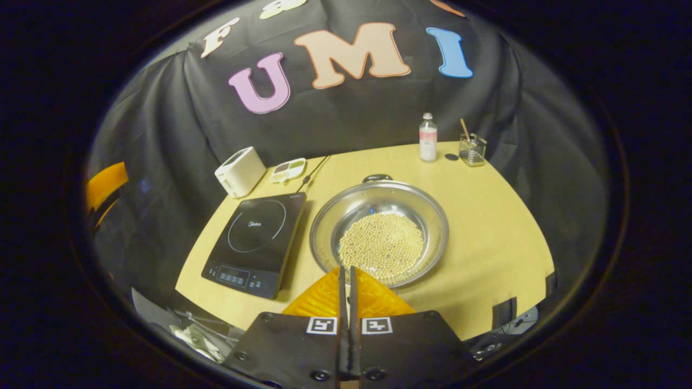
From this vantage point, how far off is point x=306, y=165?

77 cm

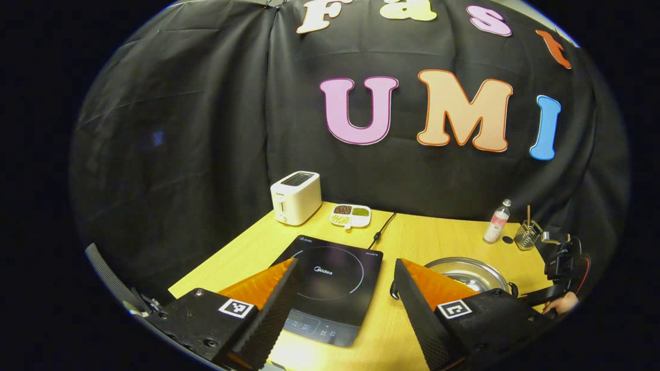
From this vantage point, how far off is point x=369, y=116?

63 cm

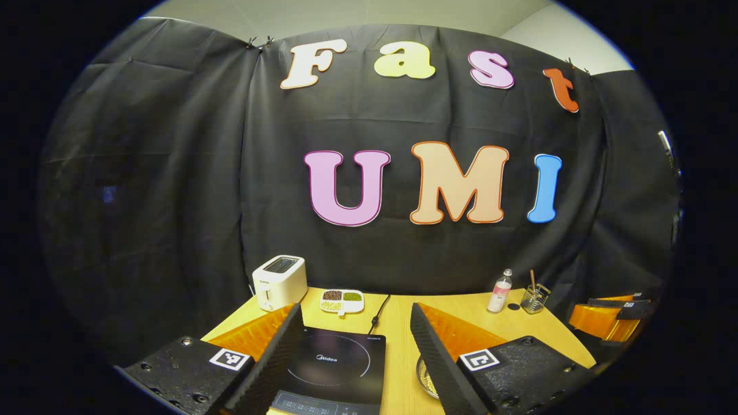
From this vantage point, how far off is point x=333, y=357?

37 cm

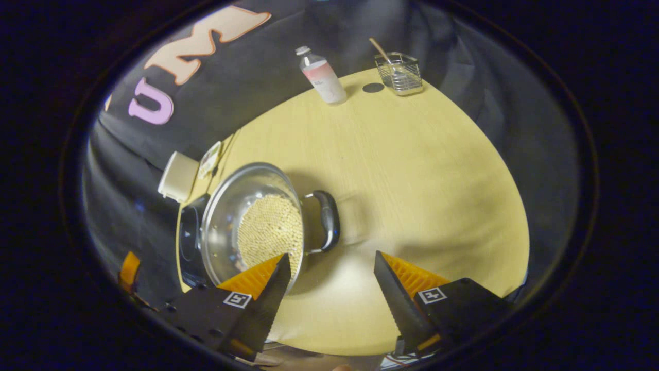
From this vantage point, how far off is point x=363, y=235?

22 cm

